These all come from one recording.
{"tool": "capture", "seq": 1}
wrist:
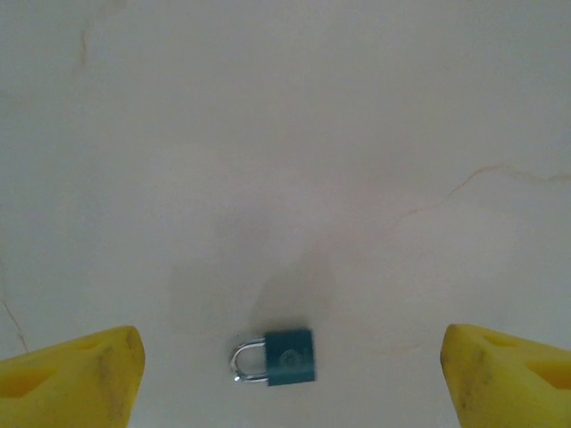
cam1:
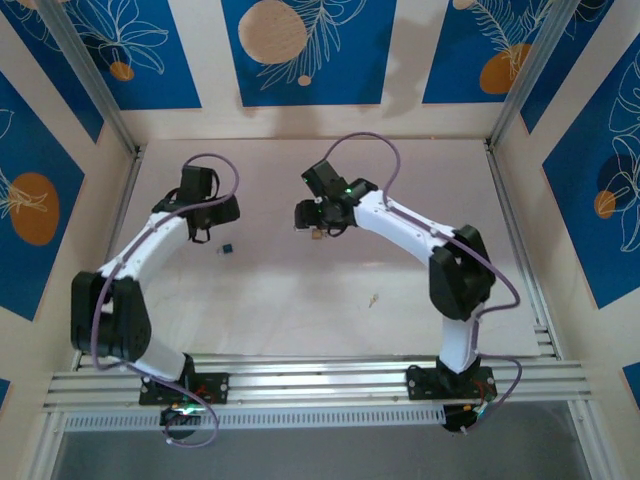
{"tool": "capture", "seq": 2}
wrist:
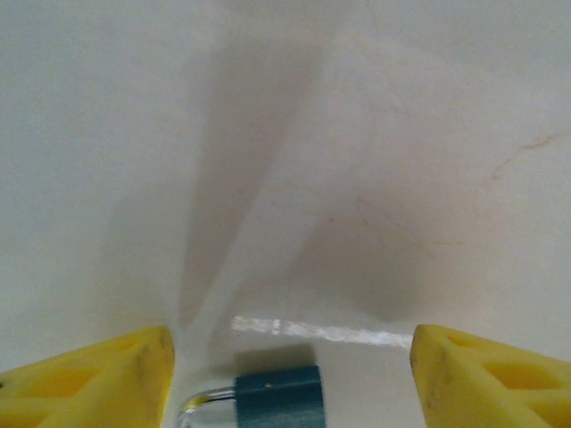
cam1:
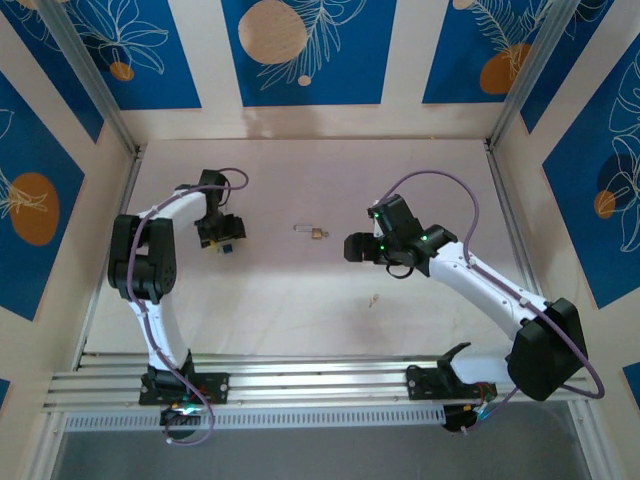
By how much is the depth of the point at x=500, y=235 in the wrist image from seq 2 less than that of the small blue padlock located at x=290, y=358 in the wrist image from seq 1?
3.0 inches
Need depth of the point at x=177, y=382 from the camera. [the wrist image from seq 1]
6.7 inches
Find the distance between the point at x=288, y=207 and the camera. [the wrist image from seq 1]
7.1 inches
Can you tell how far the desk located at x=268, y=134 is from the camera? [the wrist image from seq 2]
3.1 inches
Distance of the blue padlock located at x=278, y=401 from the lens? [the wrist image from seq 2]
3.7 inches
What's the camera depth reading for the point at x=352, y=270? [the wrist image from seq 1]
7.2 inches
